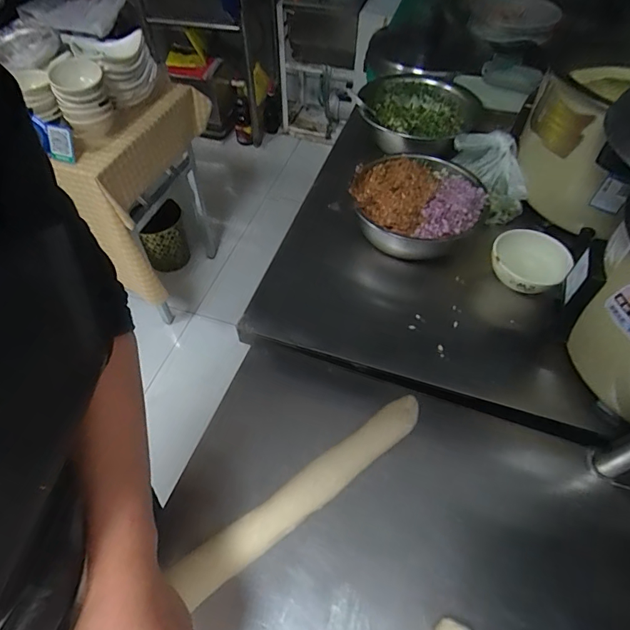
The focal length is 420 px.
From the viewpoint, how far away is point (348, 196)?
0.76 metres

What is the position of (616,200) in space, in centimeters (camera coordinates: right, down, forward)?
(49.7, -18.9, 69.6)

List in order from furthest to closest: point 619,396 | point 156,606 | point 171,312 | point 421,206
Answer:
point 171,312 > point 421,206 > point 619,396 > point 156,606

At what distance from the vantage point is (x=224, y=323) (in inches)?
63.89

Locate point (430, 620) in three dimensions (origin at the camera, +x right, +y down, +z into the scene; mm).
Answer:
(123, 327, 444)

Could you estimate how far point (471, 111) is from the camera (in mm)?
1052

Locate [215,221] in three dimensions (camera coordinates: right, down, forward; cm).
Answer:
(-62.7, -58.5, 260.5)

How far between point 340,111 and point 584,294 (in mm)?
2021

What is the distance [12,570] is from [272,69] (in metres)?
2.67

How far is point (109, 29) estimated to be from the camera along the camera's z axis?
82.23 inches

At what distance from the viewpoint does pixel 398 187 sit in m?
0.74

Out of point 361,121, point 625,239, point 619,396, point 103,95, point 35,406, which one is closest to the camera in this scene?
point 35,406

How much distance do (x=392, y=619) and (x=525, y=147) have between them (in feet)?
2.69

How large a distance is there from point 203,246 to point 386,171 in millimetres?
1224

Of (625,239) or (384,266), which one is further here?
(384,266)

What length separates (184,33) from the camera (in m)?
2.05

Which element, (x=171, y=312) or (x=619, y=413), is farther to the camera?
(x=171, y=312)

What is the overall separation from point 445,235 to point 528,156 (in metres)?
0.29

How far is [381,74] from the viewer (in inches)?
44.74

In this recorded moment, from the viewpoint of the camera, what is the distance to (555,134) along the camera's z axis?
73.0cm

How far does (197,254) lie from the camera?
1826 millimetres

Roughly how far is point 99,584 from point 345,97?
2338mm

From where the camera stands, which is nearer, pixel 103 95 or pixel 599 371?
pixel 599 371
